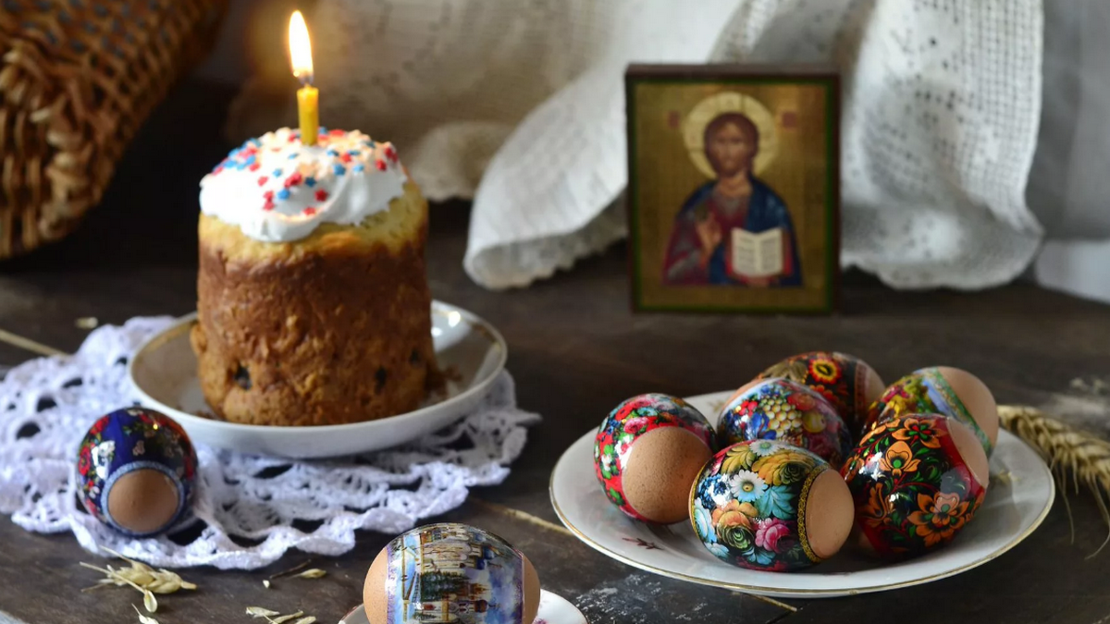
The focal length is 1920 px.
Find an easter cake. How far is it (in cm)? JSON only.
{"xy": [313, 282], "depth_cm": 78.9}
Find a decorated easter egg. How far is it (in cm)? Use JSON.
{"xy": [770, 507], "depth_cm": 64.5}
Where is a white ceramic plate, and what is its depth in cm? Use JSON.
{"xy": [826, 579], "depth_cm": 64.8}
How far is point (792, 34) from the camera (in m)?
0.993
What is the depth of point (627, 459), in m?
0.687
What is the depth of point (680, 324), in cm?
96.2
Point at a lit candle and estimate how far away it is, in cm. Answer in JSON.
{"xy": [304, 77], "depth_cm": 81.5}
